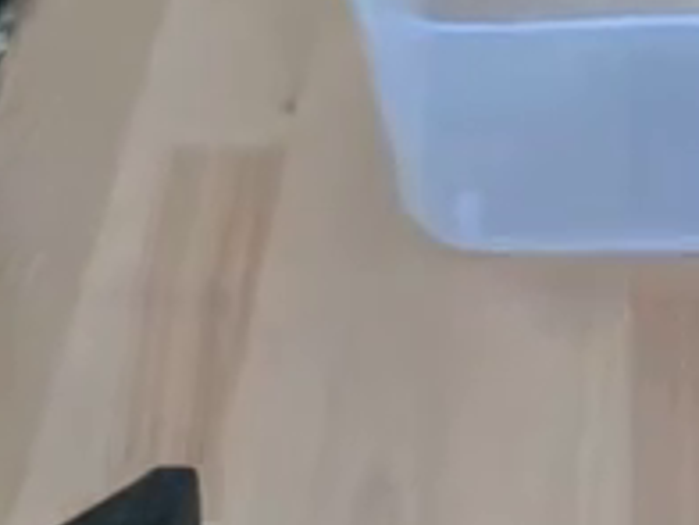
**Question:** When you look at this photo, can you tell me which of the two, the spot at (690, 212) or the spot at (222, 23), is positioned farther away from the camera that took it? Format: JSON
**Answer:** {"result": "spot at (222, 23)"}

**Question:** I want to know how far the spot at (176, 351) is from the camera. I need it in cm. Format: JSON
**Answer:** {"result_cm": 29.1}

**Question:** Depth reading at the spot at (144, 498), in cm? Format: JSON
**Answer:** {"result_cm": 9.7}

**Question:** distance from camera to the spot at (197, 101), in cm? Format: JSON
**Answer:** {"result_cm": 34.5}

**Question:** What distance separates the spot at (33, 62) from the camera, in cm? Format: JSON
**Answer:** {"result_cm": 36.2}

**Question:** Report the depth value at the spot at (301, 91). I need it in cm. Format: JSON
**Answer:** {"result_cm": 34.3}

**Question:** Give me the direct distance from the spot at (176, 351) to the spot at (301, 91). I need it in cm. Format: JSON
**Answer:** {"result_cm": 9.4}

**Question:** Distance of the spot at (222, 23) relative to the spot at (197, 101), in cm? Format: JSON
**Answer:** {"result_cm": 3.4}

